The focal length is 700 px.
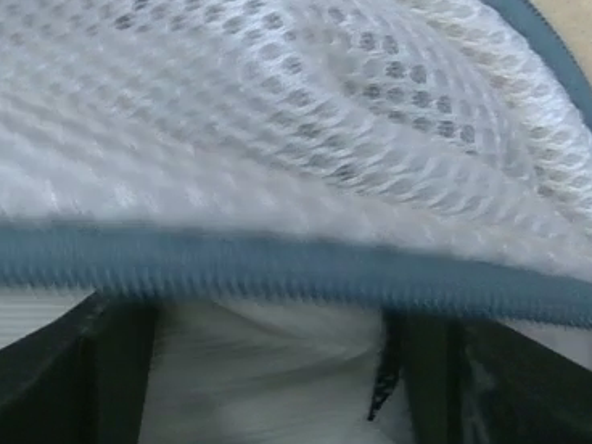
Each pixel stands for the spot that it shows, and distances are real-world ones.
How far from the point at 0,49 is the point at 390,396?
9.3cm

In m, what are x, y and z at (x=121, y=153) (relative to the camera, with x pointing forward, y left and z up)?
(0.090, 0.023, 0.009)

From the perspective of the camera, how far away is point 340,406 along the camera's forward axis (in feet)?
0.448

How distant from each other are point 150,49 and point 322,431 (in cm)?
7.9

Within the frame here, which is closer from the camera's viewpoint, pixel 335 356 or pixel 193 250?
pixel 193 250

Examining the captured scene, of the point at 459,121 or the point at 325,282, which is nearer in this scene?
the point at 325,282

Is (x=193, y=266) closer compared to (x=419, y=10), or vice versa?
(x=193, y=266)

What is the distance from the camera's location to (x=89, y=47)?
0.105 meters

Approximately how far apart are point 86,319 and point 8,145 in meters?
0.032

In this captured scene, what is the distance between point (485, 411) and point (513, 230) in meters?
0.027

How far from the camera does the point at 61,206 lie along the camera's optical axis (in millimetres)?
86

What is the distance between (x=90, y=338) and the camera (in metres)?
0.101

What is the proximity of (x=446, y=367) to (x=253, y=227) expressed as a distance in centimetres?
4.2

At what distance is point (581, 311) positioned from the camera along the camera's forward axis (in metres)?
0.101

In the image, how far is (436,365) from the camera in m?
0.114

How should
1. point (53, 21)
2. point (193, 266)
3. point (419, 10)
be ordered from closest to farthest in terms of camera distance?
point (193, 266)
point (53, 21)
point (419, 10)

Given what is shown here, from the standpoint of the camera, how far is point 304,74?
10.3 cm

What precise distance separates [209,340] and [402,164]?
0.057m

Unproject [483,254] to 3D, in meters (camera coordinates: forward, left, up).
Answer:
(0.095, -0.025, -0.004)

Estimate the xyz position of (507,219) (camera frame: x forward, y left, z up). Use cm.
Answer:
(10.4, -3.1, 0.0)

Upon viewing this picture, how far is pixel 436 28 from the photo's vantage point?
13.4 centimetres

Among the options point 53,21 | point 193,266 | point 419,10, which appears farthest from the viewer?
point 419,10

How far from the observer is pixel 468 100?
115 mm
